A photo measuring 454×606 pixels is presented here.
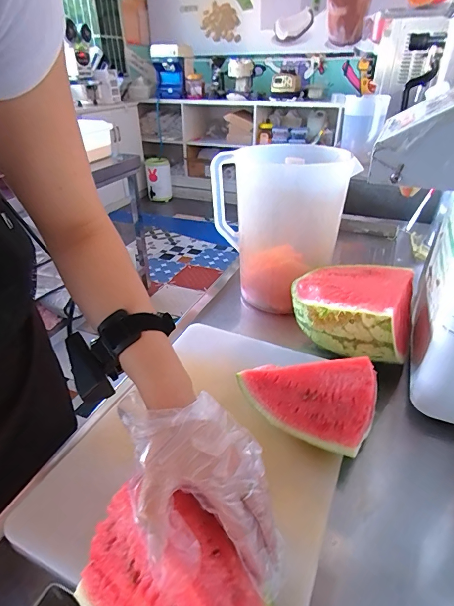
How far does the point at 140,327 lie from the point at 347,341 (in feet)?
0.944

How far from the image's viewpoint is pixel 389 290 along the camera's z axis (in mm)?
525

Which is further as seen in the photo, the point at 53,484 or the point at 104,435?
the point at 104,435

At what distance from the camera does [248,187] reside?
616mm

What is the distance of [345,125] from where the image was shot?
1.895 metres

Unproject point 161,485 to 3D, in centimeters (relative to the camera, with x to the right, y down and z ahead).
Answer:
(-4.7, 13.1, 26.6)

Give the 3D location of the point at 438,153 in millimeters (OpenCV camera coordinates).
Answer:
(201, -142, 352)

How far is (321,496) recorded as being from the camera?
0.386m

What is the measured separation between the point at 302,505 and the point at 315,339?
231 mm

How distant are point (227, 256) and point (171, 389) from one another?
267.4 centimetres

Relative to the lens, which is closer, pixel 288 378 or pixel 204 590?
pixel 204 590

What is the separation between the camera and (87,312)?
15.02 inches

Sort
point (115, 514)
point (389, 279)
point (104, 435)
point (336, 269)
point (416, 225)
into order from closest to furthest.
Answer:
point (115, 514) → point (104, 435) → point (389, 279) → point (336, 269) → point (416, 225)

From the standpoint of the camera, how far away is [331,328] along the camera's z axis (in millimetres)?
502

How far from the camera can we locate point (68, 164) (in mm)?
319

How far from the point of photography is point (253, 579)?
10.96 inches

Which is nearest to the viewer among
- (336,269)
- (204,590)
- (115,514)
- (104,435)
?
(204,590)

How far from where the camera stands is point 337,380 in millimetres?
417

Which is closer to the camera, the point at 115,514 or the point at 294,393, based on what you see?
the point at 115,514

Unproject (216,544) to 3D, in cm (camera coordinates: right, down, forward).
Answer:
(-0.8, 18.4, 28.2)

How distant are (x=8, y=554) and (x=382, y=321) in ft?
1.508

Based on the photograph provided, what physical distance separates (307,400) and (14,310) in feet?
1.224

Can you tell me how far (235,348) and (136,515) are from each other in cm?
37.4
